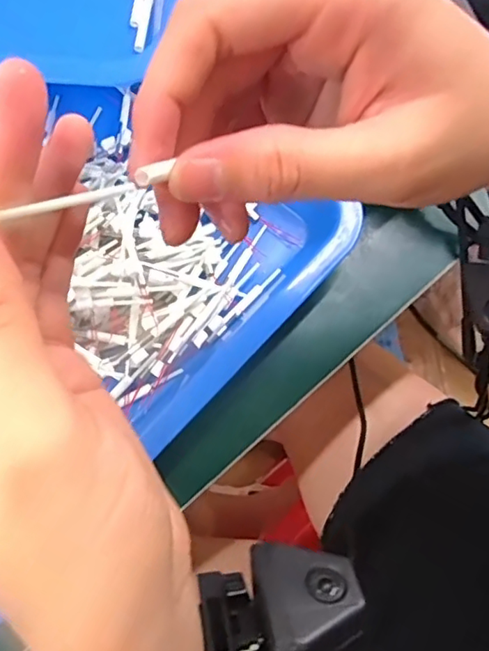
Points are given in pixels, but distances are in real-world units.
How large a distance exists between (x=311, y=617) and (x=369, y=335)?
0.201 meters

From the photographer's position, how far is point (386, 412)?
20.56 inches

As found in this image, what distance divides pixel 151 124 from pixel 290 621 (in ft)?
0.449

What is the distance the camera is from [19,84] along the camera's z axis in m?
0.114

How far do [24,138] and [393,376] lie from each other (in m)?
0.473

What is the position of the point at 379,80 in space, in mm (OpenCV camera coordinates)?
(33, -62, 147)

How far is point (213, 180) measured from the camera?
14.2cm

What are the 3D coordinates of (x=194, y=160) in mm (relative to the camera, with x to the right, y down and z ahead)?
(-14, -42, 141)

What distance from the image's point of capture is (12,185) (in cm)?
11.9

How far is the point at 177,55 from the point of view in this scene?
13.2 cm

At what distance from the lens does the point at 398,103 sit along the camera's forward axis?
14.9 centimetres

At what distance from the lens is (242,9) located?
0.131 meters

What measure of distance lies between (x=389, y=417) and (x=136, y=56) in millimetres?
374

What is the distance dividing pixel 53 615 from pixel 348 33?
14.8cm

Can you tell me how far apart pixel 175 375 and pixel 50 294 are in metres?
0.156

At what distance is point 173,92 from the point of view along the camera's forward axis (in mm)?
135

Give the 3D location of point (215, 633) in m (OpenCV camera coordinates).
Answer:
(-0.010, 0.092, 0.165)

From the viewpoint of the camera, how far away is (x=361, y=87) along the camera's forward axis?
15.0 centimetres
